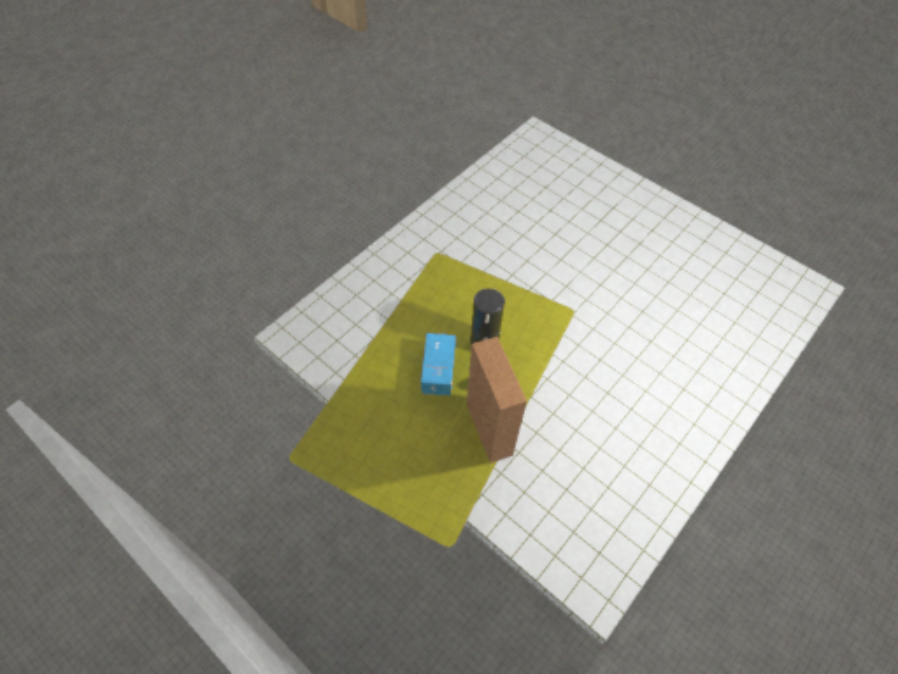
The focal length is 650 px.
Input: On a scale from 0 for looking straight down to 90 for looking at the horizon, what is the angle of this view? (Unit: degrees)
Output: Approx. 33°
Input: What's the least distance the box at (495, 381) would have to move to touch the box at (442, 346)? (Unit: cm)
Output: Approx. 3.2 cm
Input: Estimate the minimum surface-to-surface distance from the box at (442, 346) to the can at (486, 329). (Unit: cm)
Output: Approx. 2.9 cm
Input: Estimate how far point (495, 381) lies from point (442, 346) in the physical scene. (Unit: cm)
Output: Approx. 23.5 cm
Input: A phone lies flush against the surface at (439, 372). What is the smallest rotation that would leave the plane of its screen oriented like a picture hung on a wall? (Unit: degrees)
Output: Approx. 90°
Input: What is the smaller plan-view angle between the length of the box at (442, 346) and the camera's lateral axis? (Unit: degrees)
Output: Approx. 86°
